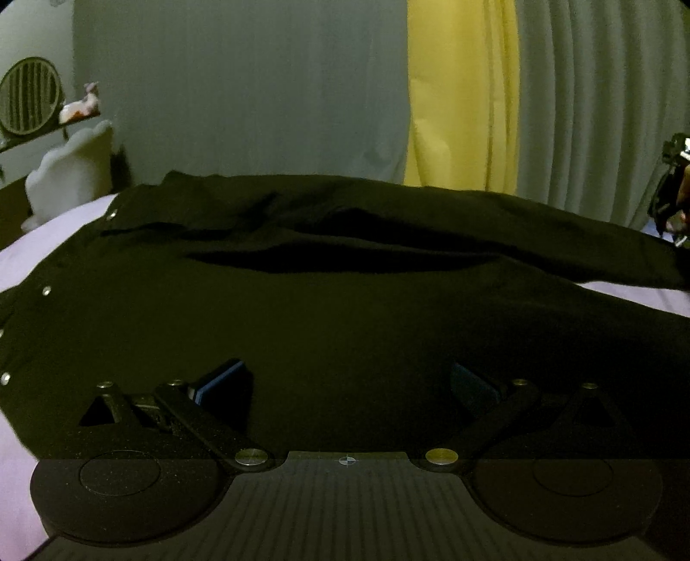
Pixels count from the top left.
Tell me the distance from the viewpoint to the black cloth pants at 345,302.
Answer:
177 millimetres
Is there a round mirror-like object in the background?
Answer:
Yes, at the upper left.
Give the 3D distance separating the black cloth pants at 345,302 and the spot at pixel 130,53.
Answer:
1661 millimetres
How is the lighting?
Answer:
The scene is dim, with the dark cloth showing little detail.
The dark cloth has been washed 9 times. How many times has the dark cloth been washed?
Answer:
The dark cloth has been washed 9 times.
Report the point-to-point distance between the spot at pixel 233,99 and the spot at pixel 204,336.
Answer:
1136 millimetres
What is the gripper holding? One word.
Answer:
Nothing
